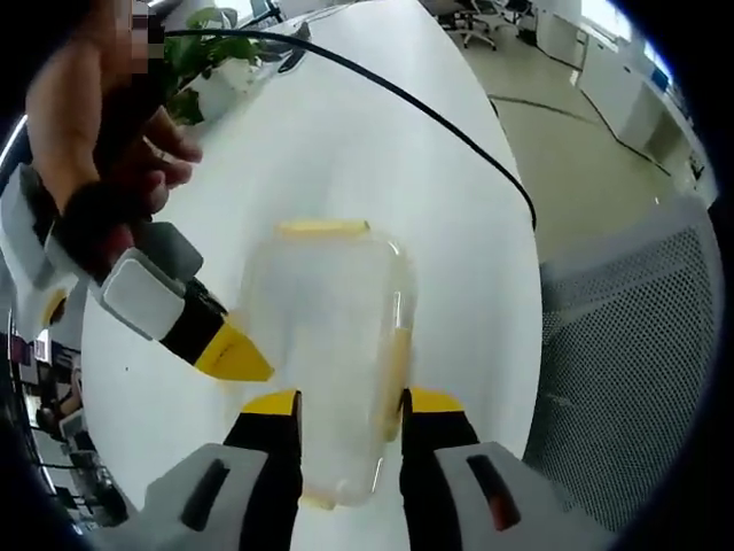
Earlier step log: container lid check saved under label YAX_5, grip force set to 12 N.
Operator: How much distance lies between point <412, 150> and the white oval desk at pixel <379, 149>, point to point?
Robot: Roughly 1.5 inches.
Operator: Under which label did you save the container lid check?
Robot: The container lid check was saved under the label YAX_5.
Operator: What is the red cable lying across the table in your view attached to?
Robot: The cable is black, not red; what it's attached to isn't clear.
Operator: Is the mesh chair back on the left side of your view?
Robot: No, it's on the right.
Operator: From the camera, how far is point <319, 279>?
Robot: Roughly 8.7 inches.
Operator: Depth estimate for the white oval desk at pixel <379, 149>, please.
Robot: Roughly 9.9 inches.
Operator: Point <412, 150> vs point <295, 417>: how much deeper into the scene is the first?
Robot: Roughly 6.4 inches.
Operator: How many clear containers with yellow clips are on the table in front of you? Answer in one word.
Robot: One
